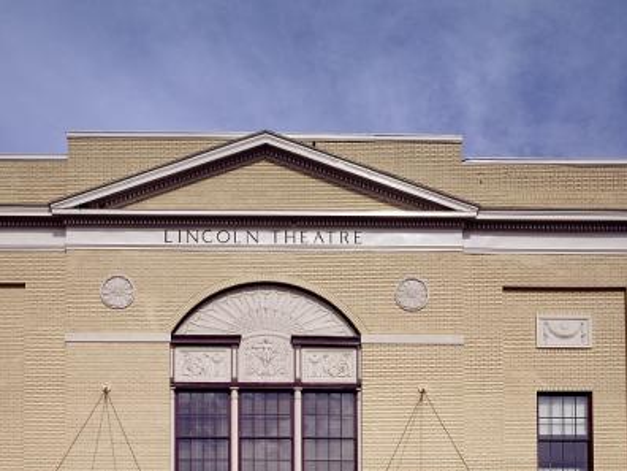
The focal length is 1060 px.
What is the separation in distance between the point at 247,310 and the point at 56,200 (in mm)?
4956

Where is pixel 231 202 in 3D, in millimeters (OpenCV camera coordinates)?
(-1865, -761, 24228)

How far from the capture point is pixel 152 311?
2359cm

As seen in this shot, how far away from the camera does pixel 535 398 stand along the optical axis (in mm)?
24305

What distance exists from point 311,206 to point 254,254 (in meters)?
1.71

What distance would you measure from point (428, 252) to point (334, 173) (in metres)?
2.78

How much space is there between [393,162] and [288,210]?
2.73 metres

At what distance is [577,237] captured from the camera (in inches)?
980

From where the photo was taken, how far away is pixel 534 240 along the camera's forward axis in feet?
81.3

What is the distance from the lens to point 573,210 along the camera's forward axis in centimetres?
2458

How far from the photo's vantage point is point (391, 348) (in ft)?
78.3

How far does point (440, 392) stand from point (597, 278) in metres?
4.57

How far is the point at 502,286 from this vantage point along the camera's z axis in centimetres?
2456

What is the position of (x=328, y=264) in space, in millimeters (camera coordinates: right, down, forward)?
(338, 645, 24113)

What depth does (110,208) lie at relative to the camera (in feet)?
78.3

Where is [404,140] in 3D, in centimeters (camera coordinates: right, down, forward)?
(211, -221, 2486)

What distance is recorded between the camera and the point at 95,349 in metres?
23.3

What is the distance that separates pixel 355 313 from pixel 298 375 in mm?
1885
